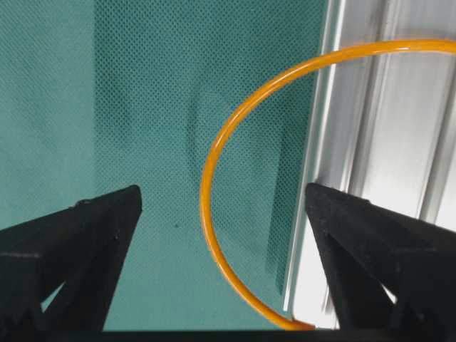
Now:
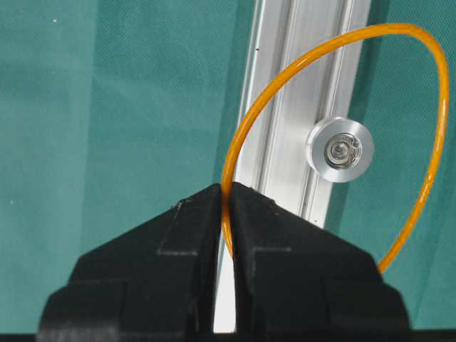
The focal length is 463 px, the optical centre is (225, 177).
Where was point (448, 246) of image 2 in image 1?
out of view
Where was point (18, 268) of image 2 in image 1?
[20, 163]
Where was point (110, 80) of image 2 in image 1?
out of view
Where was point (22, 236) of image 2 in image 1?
[20, 113]
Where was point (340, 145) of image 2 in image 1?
out of view
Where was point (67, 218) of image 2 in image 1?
[82, 83]
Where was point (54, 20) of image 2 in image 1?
out of view
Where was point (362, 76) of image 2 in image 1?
out of view
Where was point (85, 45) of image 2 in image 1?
out of view
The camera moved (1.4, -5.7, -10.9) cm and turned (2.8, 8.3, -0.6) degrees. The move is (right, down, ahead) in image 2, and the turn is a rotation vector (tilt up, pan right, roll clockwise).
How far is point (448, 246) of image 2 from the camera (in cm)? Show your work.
Match in image 1: out of view, so can't triangulate
Estimated depth ≈ 32.9 cm
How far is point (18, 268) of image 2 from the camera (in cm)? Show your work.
Match in image 1: (20, 163)
Lens distortion: small
Without the rotation = (20, 163) rotated by (-2.8, -8.3, 0.6) degrees = (-66, 183)
Disparity in y = 183 - 268 = -85 px
Pixels from centre = 183 - 177 = 6 px
Depth = (focal length * move down - pixels from centre * move ahead) / disparity = (463 * (-5.7) - 6 * (-10.9)) / (-85) = (-2639.1 - (-65.4)) / (-85) = -2573.7 / (-85) = 30.3 cm
